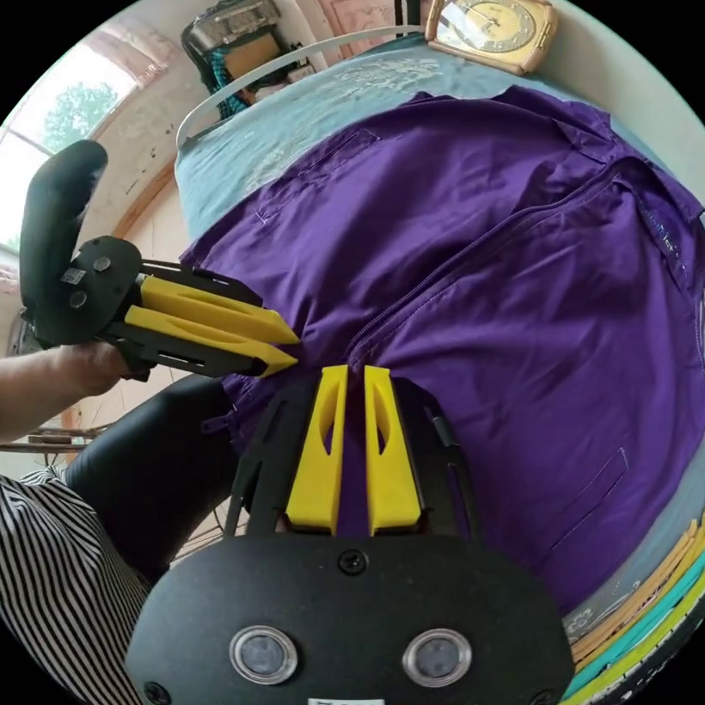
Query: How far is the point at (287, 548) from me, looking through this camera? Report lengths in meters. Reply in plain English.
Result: The camera depth at the point at (287, 548) is 0.042 meters.
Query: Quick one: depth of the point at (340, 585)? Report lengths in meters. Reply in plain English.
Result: From the lens, the point at (340, 585) is about 0.036 meters away.
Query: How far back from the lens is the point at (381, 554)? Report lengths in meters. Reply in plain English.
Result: Seen from the camera, the point at (381, 554) lies at a depth of 0.042 meters.
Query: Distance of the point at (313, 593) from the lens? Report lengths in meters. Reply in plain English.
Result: The camera is separated from the point at (313, 593) by 0.034 meters.
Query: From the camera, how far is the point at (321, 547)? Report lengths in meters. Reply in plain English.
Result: In camera coordinates, the point at (321, 547) has a depth of 0.043 meters.
